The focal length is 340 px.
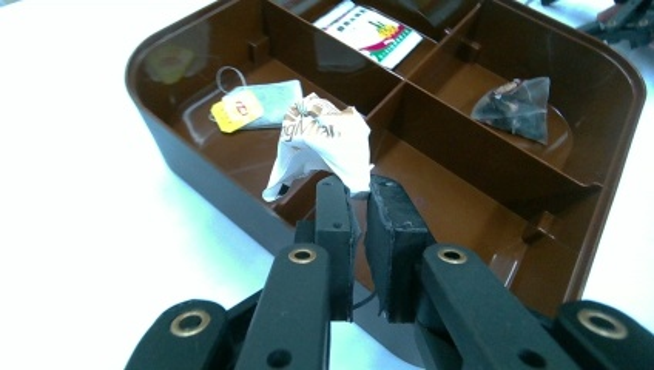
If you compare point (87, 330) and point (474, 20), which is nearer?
point (87, 330)

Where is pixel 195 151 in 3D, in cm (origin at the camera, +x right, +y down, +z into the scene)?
(-6.2, -1.6, 15.7)

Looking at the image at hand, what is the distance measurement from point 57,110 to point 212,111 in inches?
4.25

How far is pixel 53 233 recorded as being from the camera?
19.3 cm

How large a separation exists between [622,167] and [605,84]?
0.092m

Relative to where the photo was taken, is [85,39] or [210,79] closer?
[210,79]

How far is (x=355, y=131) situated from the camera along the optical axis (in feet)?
0.332

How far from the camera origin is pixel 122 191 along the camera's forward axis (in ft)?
0.688

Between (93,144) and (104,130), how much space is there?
1.2cm

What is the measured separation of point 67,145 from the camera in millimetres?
221

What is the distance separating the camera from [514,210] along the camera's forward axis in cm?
22.4

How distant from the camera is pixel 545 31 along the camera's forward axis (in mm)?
252

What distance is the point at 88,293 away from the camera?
0.179 metres

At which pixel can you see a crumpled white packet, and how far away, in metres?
[324, 144], 0.099 metres

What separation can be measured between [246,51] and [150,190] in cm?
12.8

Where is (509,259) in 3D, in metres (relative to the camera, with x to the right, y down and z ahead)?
(0.115, 0.047, 0.210)

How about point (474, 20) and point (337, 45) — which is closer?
point (337, 45)

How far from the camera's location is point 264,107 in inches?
9.42
